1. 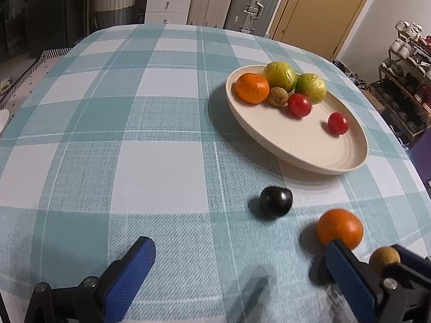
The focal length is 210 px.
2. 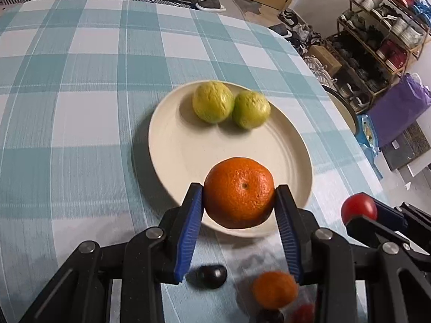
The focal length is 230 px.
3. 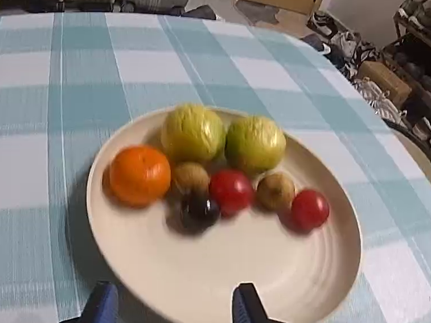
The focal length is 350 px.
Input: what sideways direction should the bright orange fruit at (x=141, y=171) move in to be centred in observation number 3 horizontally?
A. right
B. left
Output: A
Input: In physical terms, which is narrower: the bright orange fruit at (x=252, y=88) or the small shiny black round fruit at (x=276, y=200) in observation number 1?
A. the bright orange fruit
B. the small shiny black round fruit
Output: B
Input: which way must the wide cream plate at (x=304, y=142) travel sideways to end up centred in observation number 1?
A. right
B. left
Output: B
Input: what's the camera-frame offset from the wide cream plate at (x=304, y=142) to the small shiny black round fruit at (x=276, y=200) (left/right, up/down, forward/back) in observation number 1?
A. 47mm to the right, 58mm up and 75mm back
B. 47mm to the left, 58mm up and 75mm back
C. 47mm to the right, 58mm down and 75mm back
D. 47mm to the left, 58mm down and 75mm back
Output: D
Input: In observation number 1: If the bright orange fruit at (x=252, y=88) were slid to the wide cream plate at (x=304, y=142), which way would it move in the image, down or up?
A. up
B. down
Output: B
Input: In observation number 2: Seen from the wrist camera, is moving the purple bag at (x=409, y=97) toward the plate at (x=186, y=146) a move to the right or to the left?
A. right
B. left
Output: B
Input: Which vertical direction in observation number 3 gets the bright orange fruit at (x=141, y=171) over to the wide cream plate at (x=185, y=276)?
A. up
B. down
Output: B
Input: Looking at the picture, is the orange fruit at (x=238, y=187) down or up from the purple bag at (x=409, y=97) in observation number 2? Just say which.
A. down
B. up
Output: A
